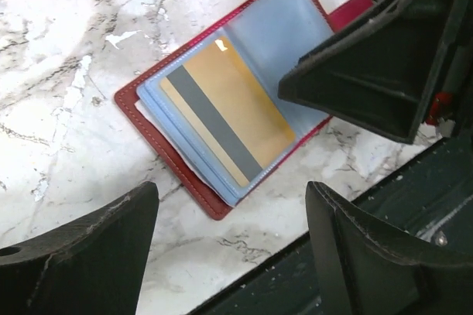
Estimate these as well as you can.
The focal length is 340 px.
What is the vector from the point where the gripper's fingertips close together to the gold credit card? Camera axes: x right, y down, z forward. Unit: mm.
(-14, -54, 67)
